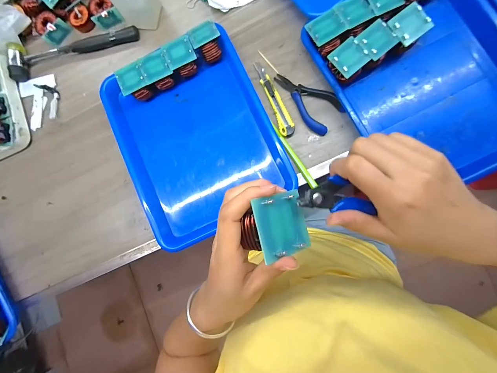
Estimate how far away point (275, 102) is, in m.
0.372
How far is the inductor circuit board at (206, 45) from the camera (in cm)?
37.6
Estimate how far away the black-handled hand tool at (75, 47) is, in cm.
44.7
